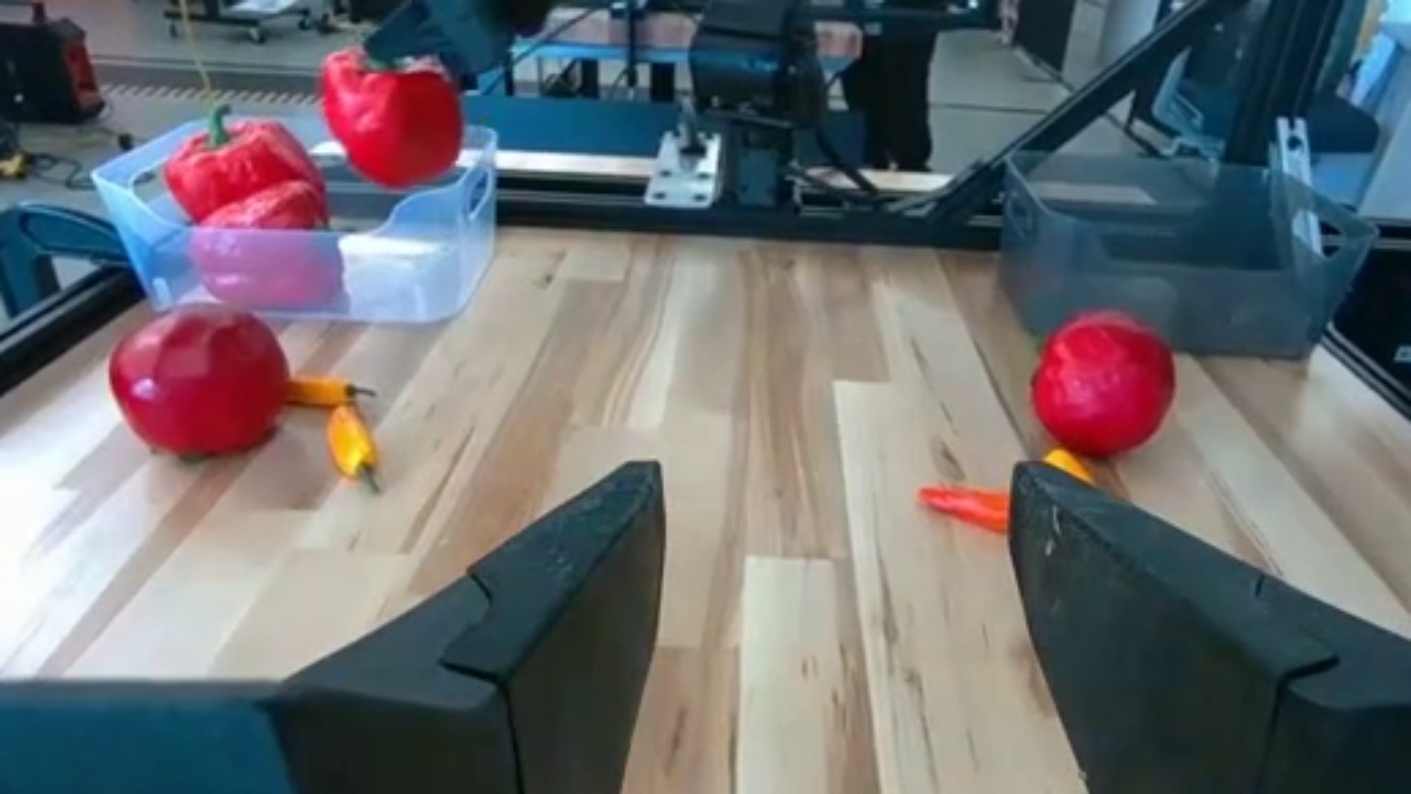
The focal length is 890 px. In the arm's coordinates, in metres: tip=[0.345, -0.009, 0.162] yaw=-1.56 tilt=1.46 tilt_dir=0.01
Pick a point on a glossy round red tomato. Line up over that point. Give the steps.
Glossy round red tomato: pixel (200, 364)
Going straight down, the gripper lands: below the image
Error right in the image: about -0.246 m
Error up in the image: about 0.238 m
Image right, in the arm's axes = (cos(yaw), sin(yaw)) = (cos(-1.56), sin(-1.56)) = (0.011, -1.000)
Image up, in the arm's axes = (-sin(yaw), cos(yaw)) = (1.000, 0.011)
Move = error right * image right + error up * image up = -0.246 * (0.011, -1.000) + 0.238 * (1.000, 0.011) = (0.235, 0.249) m
Target = tip + move = (0.345, -0.009) + (0.235, 0.249) = (0.580, 0.240) m
Length of the move = sqrt(0.235^2 + 0.249^2) = 0.342 m
Lined up before the move (within 0.02 m)? 0.342 >= 0.02, so no
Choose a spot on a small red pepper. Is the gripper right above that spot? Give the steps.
Small red pepper: pixel (394, 115)
Going straight down, the gripper lands: below the image
Error right in the image: about -0.214 m
Error up in the image: about 0.392 m
Image right, in the arm's axes = (cos(yaw), sin(yaw)) = (cos(-1.56), sin(-1.56)) = (0.011, -1.000)
Image up, in the arm's axes = (-sin(yaw), cos(yaw)) = (1.000, 0.011)
Move = error right * image right + error up * image up = -0.214 * (0.011, -1.000) + 0.392 * (1.000, 0.011) = (0.390, 0.218) m
Target = tip + move = (0.345, -0.009) + (0.390, 0.218) = (0.735, 0.209) m
Length of the move = sqrt(0.390^2 + 0.218^2) = 0.447 m
Lined up (within 0.02 m)? 0.447 >= 0.02, so no
